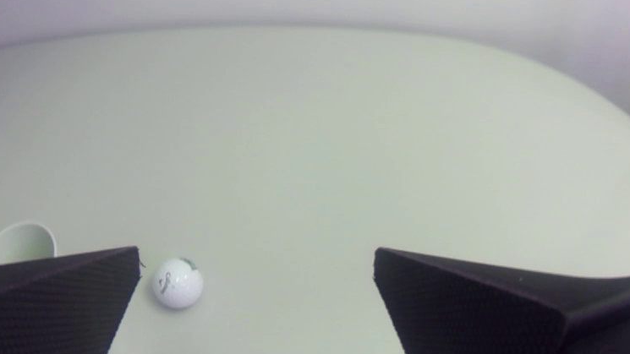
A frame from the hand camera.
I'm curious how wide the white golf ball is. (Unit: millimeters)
41 millimetres
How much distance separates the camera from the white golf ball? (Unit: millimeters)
301 millimetres
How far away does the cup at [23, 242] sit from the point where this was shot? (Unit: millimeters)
269 millimetres
